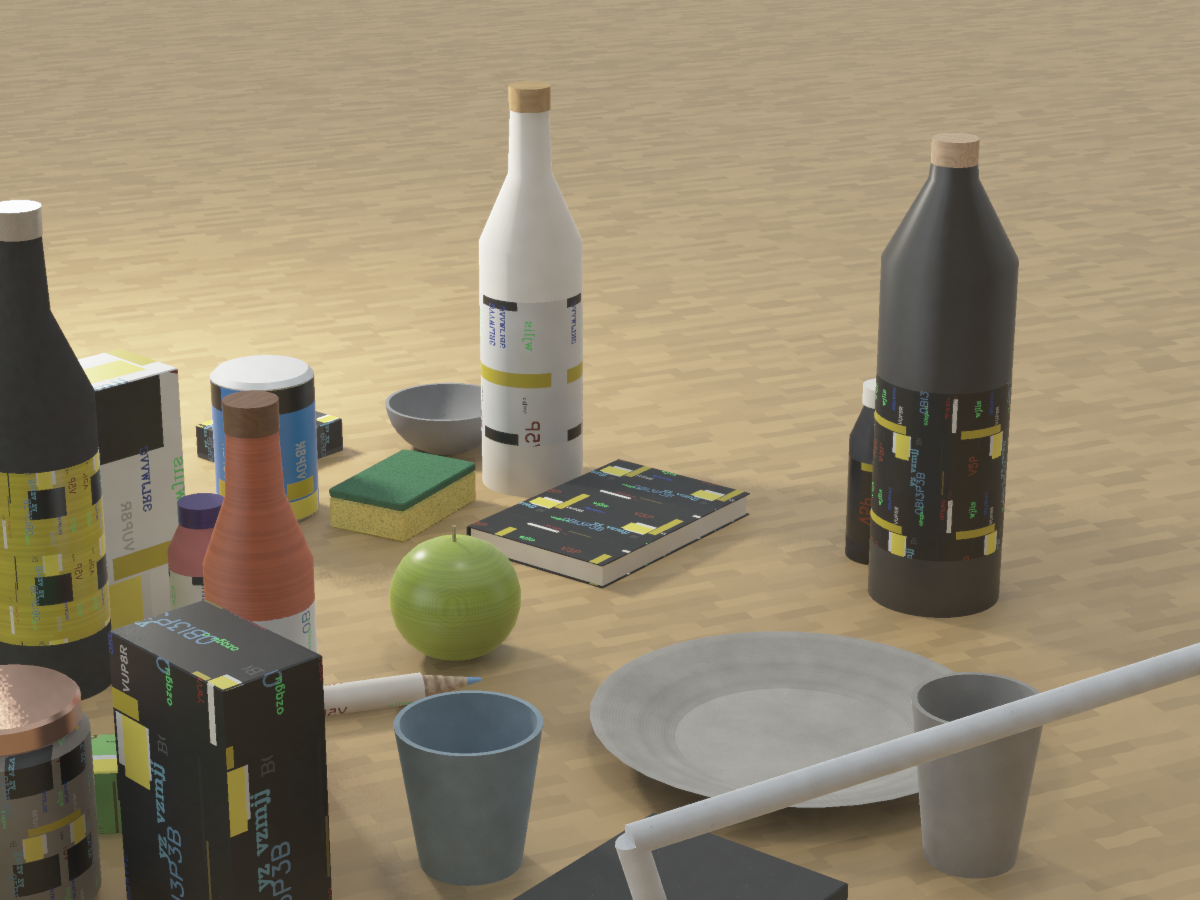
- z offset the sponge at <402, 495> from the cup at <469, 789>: 1.6 ft
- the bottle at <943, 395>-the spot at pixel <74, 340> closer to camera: The bottle at <943, 395>
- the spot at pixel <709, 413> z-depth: 6.6 ft
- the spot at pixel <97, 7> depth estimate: 12.8 ft
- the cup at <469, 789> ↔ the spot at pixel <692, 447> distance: 2.3 ft
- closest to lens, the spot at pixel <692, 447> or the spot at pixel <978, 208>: The spot at pixel <978, 208>
